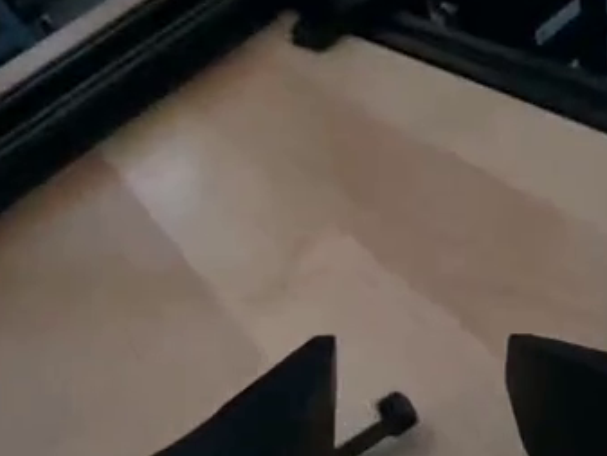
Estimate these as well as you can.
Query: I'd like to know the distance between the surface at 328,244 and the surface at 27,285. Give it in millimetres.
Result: about 119 millimetres
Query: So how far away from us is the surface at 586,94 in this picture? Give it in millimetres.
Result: about 168 millimetres
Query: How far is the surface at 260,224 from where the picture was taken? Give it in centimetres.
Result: about 19.1 centimetres
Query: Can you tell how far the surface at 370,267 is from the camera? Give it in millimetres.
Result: about 160 millimetres
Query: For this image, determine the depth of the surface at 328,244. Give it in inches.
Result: about 6.8 inches
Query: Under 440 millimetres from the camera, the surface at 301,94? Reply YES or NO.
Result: YES
